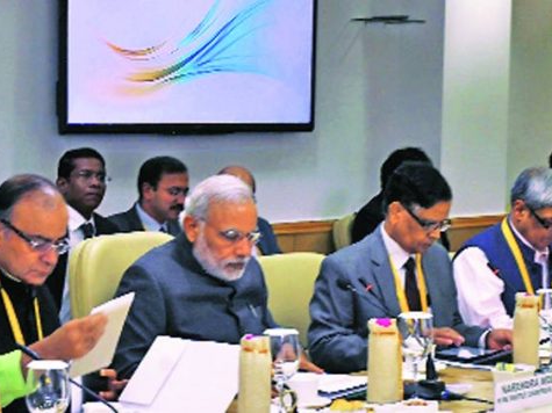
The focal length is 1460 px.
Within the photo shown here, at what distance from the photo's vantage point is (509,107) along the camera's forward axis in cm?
985

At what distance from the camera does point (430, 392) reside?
12.1 feet

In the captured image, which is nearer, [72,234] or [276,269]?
[276,269]

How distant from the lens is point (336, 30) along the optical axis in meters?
8.10

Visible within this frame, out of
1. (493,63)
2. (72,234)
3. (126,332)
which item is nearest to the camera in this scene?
(126,332)

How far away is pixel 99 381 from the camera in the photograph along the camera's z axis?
12.1 feet

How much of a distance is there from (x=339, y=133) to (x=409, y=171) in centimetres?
370

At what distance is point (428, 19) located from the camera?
8.49 meters

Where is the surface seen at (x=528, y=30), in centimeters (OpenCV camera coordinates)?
(172, -120, 996)

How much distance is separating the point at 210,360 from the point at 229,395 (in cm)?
10

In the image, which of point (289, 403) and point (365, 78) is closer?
point (289, 403)

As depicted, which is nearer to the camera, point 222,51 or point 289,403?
point 289,403

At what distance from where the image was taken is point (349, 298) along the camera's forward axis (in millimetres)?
4449

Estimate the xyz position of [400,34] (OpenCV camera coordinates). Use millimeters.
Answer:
(718, -996, 8438)

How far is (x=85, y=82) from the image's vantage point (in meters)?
6.66

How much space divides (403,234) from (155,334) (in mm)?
913

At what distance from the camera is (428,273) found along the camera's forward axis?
4.73 metres

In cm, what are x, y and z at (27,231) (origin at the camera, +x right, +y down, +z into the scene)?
(-58, 6, 341)

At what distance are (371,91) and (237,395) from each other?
5.17m

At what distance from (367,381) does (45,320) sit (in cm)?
82

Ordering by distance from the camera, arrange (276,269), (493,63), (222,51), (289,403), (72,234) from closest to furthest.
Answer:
(289,403) < (276,269) < (72,234) < (222,51) < (493,63)

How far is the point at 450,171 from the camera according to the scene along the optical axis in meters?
8.52

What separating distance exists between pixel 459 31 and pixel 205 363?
17.9 ft
